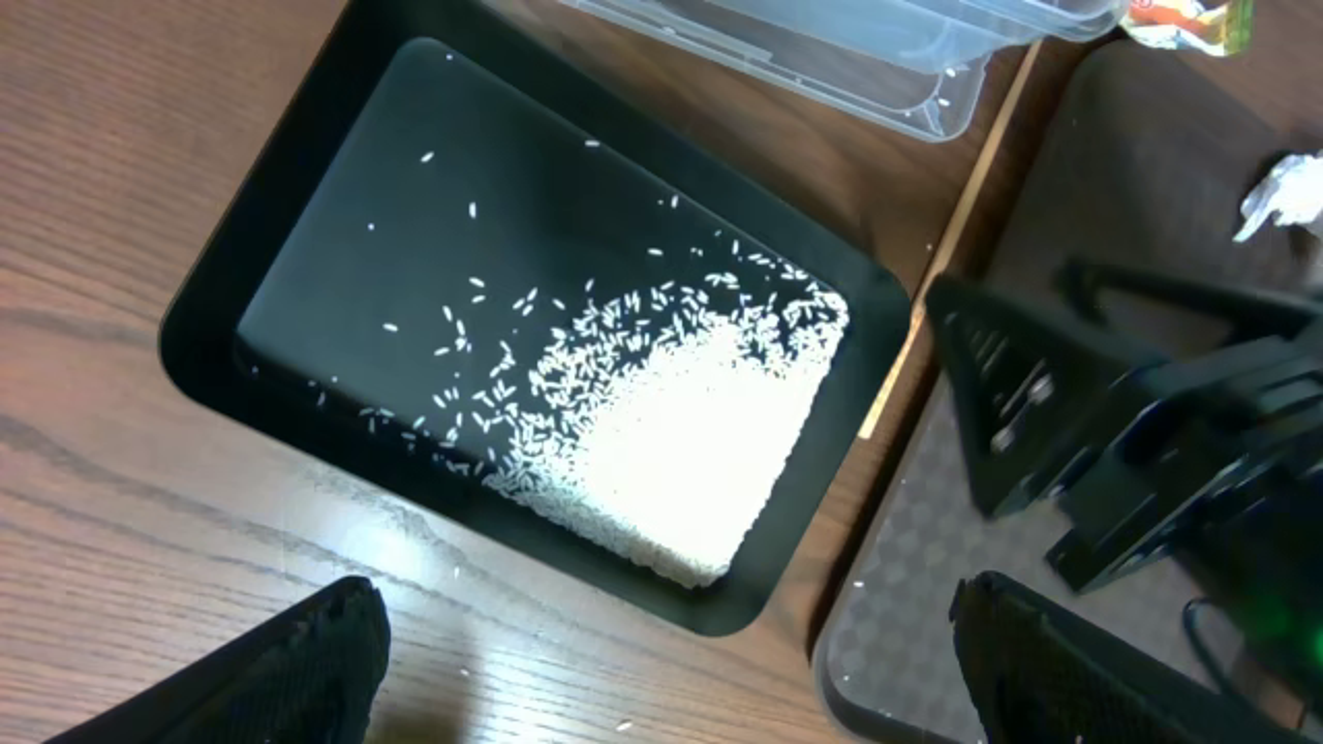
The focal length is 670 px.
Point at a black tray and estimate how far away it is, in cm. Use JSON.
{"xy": [255, 358], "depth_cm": 29.0}
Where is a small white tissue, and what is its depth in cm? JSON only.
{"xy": [1288, 195], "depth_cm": 39.0}
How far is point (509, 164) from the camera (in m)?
0.307
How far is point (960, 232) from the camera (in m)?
0.358
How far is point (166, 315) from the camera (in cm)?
27.8
